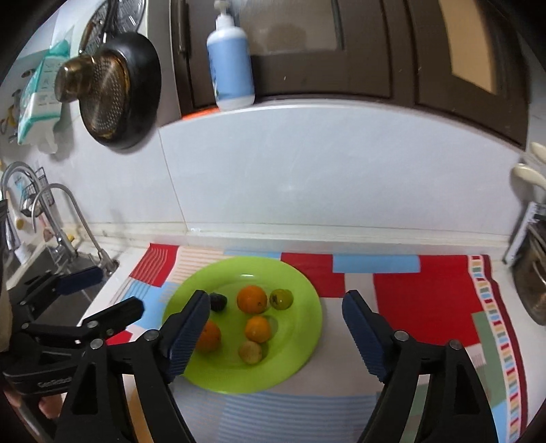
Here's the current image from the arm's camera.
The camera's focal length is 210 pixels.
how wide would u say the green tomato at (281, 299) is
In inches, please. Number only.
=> 1.2
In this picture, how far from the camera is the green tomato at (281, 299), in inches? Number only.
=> 10.3
